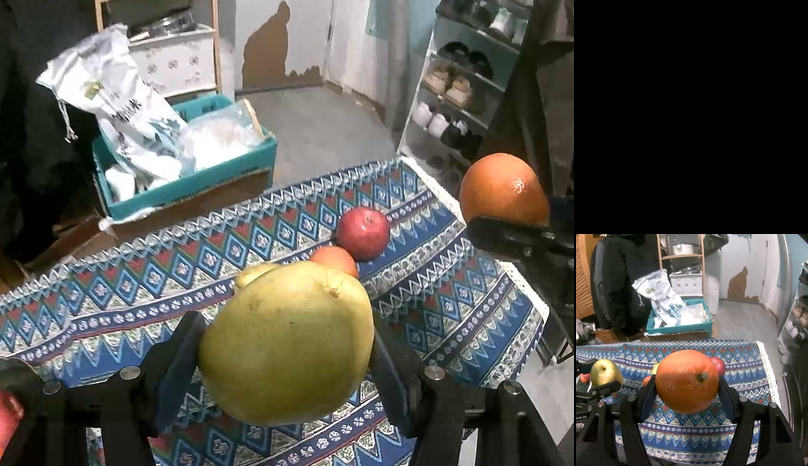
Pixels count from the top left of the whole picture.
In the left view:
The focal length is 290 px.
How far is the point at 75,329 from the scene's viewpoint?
9.48 inches

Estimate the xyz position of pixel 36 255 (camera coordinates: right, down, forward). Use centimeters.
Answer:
(-70.0, 5.9, 58.4)

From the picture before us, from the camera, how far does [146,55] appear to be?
0.524 metres

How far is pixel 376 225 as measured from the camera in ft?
1.148

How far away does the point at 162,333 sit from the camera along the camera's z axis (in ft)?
0.913

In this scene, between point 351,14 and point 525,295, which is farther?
point 351,14

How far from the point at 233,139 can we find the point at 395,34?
3.919ft

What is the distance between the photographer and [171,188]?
1.525 feet

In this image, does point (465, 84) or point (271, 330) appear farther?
point (465, 84)

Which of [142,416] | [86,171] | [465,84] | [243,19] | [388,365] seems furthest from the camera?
[243,19]

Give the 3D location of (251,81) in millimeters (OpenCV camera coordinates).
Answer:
(-207, -902, 1545)

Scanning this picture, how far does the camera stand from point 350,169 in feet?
1.569

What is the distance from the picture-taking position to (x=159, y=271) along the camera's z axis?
32.5 centimetres

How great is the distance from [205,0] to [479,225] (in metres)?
1.034

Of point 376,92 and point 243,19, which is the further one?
point 376,92

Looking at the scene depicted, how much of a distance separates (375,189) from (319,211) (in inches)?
4.49

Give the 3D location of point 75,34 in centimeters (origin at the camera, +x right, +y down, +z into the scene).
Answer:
(-43.3, -41.8, 36.9)

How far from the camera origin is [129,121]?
0.426 metres

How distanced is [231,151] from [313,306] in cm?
51.1

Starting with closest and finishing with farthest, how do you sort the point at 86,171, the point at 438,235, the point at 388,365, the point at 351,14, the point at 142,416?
the point at 142,416
the point at 388,365
the point at 438,235
the point at 86,171
the point at 351,14

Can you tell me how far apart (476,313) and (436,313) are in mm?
68

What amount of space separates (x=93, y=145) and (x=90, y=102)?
0.156 m

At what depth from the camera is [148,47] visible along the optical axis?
51.0cm
